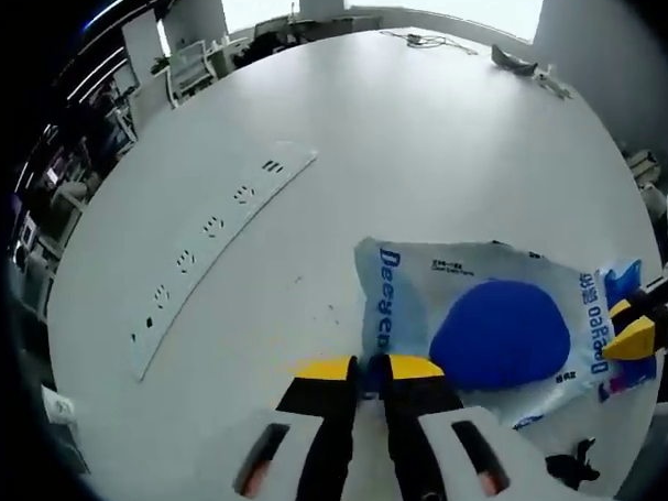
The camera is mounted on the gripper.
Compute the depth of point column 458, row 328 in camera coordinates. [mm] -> approx. 116mm
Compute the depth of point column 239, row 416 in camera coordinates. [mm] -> approx. 121mm
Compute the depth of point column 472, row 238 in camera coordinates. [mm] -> approx. 160mm
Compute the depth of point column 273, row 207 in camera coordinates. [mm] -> approx. 200mm
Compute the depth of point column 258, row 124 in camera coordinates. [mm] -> approx. 286mm
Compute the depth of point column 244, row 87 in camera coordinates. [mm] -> approx. 403mm
